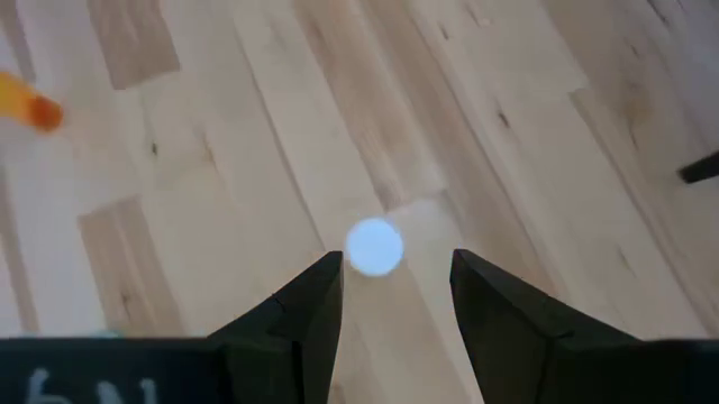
How far are the gripper fingertips from the small orange medicine bottle at (28, 107)?
=> 24.8 cm.
